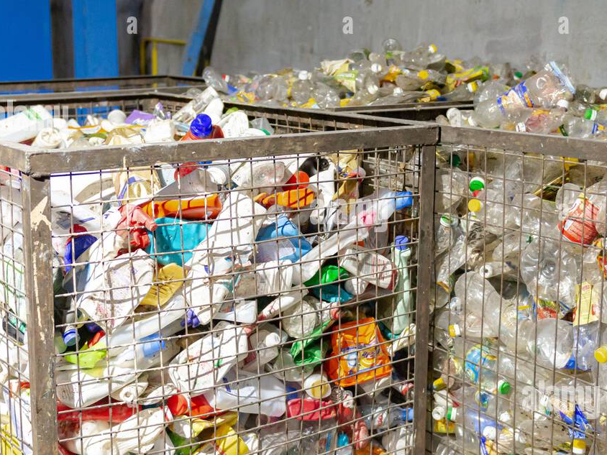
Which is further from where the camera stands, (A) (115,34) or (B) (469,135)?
(A) (115,34)

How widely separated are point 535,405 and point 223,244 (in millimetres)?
789

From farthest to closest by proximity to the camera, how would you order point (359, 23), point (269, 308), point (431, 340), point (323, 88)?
1. point (359, 23)
2. point (323, 88)
3. point (431, 340)
4. point (269, 308)

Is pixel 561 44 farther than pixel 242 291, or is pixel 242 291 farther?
pixel 561 44

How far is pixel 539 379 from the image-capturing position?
6.40 feet

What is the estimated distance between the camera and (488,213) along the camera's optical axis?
2073 mm

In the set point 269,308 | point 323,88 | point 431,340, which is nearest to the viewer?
point 269,308

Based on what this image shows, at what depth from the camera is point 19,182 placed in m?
1.74

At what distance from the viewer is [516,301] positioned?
1984 millimetres

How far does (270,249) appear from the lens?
6.10 ft

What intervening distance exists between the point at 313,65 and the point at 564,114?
3.55 metres

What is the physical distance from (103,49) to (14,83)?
2238 millimetres

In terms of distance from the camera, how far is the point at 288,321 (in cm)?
191

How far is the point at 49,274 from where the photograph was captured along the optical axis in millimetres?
1577

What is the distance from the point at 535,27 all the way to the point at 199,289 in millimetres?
2697

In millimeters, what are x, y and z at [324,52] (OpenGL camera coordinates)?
(139, 1132, -5671)

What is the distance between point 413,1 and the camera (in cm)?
477

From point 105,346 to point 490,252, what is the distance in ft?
3.05

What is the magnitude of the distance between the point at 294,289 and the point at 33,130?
1128 millimetres

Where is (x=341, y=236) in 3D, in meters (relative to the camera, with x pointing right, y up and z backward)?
(0.09, -0.02, -1.94)

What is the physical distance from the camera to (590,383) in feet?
6.02

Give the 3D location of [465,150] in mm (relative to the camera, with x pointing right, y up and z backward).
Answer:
(389, 185, -2087)

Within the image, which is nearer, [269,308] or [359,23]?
[269,308]
